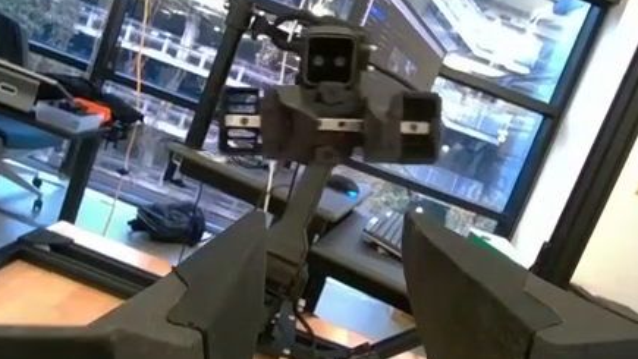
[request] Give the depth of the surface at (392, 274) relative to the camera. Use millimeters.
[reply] 1081
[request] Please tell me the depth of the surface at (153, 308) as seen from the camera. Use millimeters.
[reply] 63
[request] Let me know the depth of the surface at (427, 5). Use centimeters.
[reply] 337.4
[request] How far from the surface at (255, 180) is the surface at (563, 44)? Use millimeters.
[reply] 3128
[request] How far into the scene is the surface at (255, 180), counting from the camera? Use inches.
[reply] 44.3
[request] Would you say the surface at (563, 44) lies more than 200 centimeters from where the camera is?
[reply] Yep
